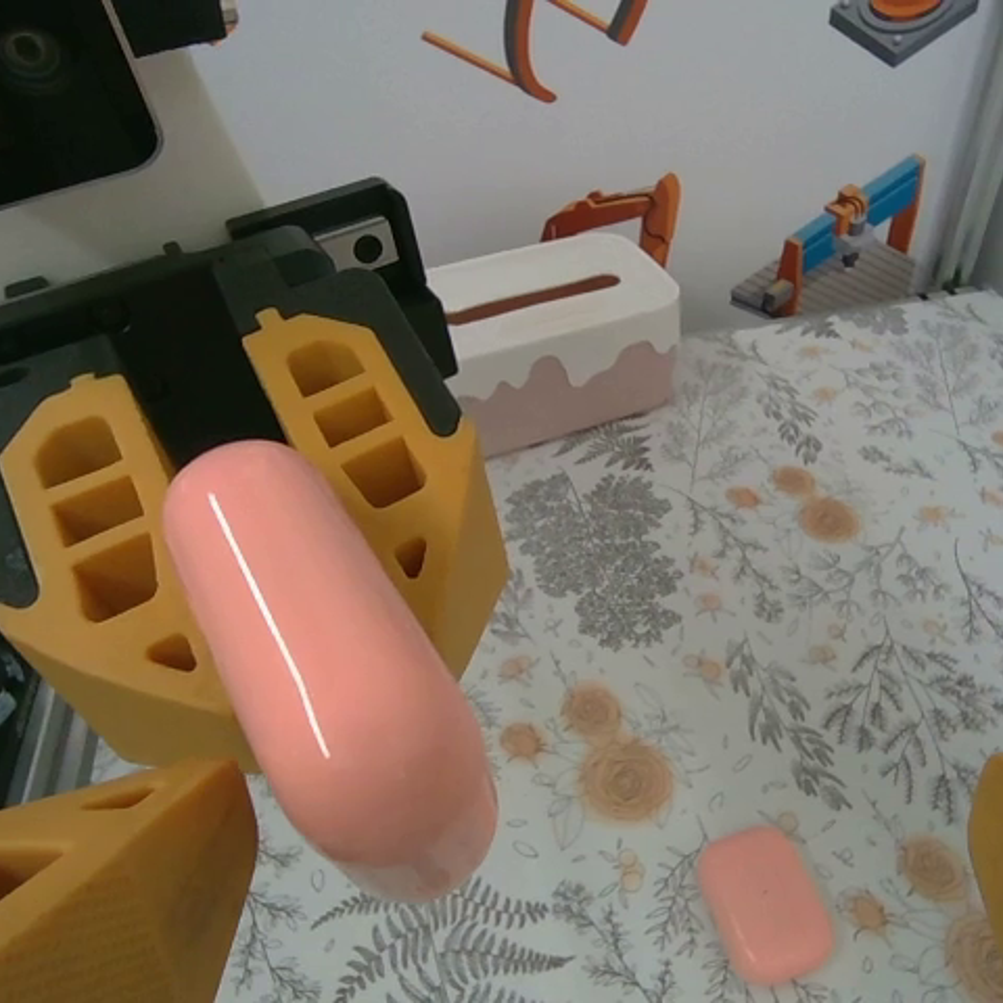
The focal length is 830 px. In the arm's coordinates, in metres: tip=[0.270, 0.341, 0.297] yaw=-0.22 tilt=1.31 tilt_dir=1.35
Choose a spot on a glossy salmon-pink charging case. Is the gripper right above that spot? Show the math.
Glossy salmon-pink charging case: pixel (324, 669)
Spot straight below the gripper: below the picture
Error right in the picture ~ -0.030 m
Error up in the picture ~ 0.004 m
Picture right, in the arm's axes = (cos(yaw), sin(yaw)) = (cos(-0.22), sin(-0.22)) = (0.976, -0.218)
Picture up, in the arm's axes = (-sin(yaw), cos(yaw)) = (0.218, 0.976)
Move = error right * picture right + error up * picture up = -0.030 * (0.976, -0.218) + 0.004 * (0.218, 0.976) = (-0.028, 0.010) m
New position = tip + move = (0.270, 0.341) + (-0.028, 0.010) = (0.242, 0.351) m
Length of the move = sqrt((-0.028)**2 + 0.010**2) = 0.030 m
Lined up (within 0.02 m)? 0.030 >= 0.02, so no
